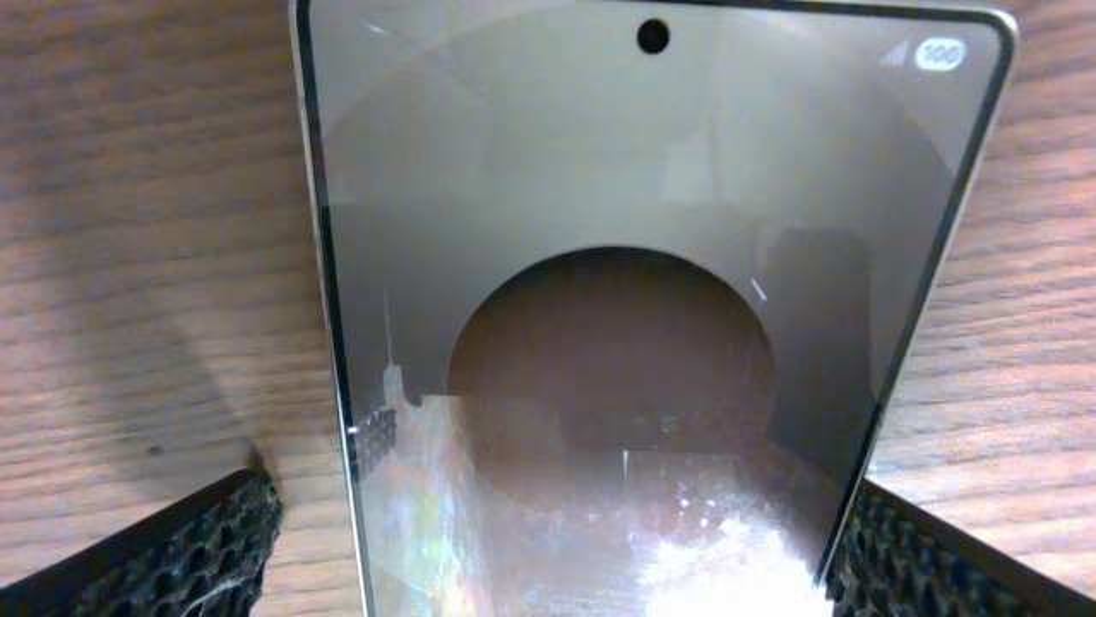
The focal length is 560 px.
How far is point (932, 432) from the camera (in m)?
0.093
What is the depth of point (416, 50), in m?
0.068
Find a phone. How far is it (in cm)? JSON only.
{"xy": [641, 187], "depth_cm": 7.5}
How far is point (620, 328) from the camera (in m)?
0.084
